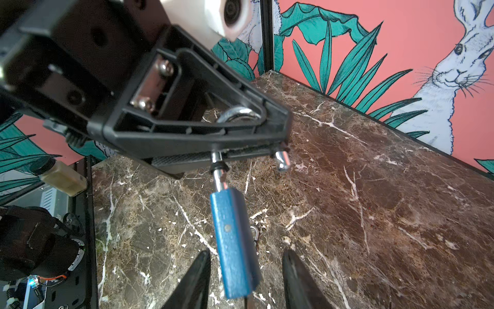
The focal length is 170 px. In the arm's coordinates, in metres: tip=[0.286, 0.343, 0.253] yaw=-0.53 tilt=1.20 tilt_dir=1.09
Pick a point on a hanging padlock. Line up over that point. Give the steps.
Hanging padlock: pixel (235, 243)
Spot straight below the gripper: (242, 259)
Offset right in the image ≈ 0.000 m
Offset up in the image ≈ -0.002 m
Image right, in the arm's axes = (cos(yaw), sin(yaw)) = (cos(-0.53), sin(-0.53)) = (0.863, -0.506)
Image up, in the arm's axes = (-sin(yaw), cos(yaw)) = (0.506, 0.863)
Move = offset right × image right + offset up × image up = 0.000 × (0.863, -0.506) + (-0.002) × (0.506, 0.863) = (-0.001, -0.002) m
Goal = tip + move = (0.286, 0.343) + (-0.001, -0.002) = (0.285, 0.341) m
Length of the move = √((-0.001)² + (-0.002)²) = 0.002 m
Lined up to begin with (within 0.02 m)? 0.002 < 0.02, so yes
